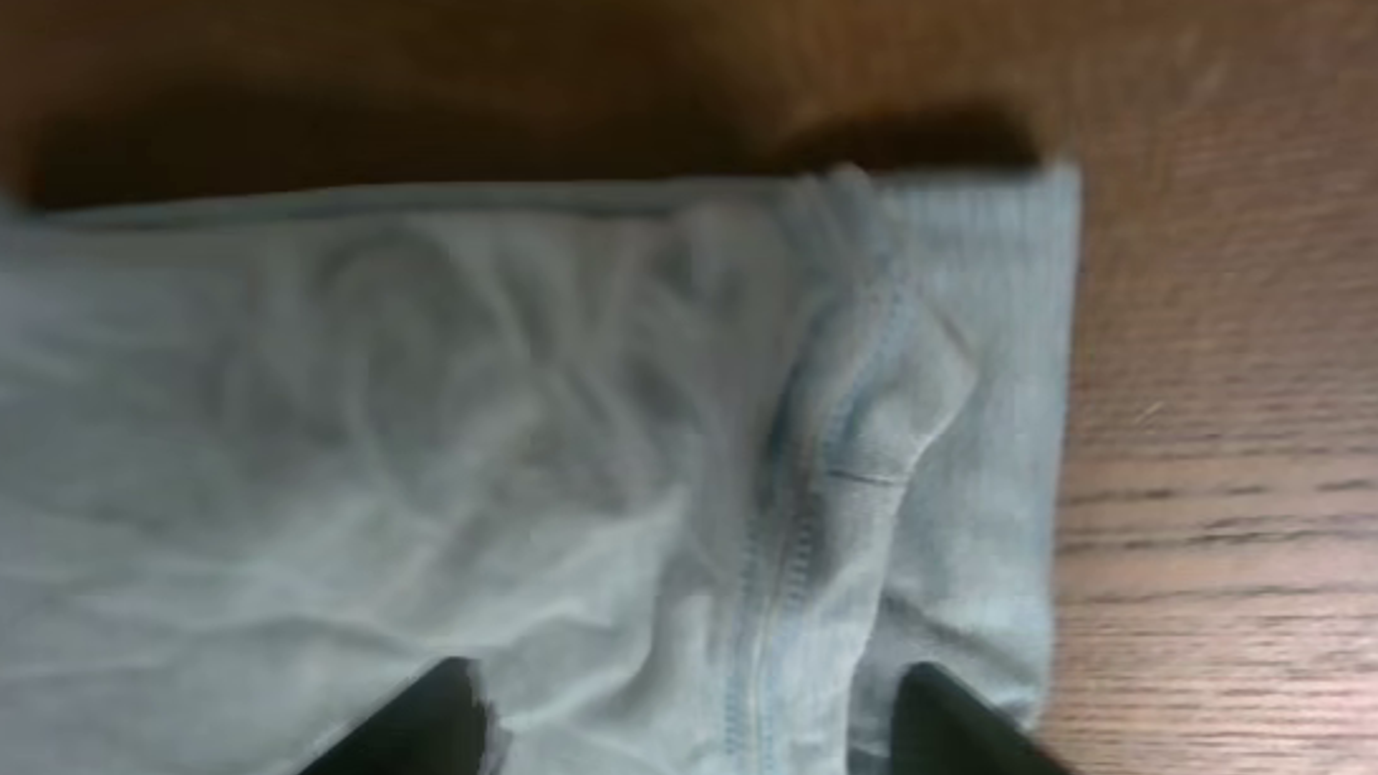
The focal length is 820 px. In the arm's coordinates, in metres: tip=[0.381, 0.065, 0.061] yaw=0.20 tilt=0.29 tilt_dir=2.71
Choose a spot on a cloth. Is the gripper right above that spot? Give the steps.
Cloth: pixel (609, 440)
Going straight down, the gripper lands at: (741, 556)
Gap right in the image ~ -0.022 m
Gap up in the image ~ 0.018 m
Image right, in the arm's axes = (cos(yaw), sin(yaw)) = (cos(0.20), sin(0.20)) = (0.980, 0.199)
Image up, in the arm's axes = (-sin(yaw), cos(yaw)) = (-0.199, 0.980)
Move = gap right * image right + gap up * image up = -0.022 * (0.980, 0.199) + 0.018 * (-0.199, 0.980) = (-0.025, 0.013) m
Target = tip + move = (0.381, 0.065) + (-0.025, 0.013) = (0.356, 0.078) m
Length of the move = sqrt((-0.025)**2 + 0.013**2) = 0.028 m
Lined up (within 0.02 m)? 0.028 >= 0.02, so no
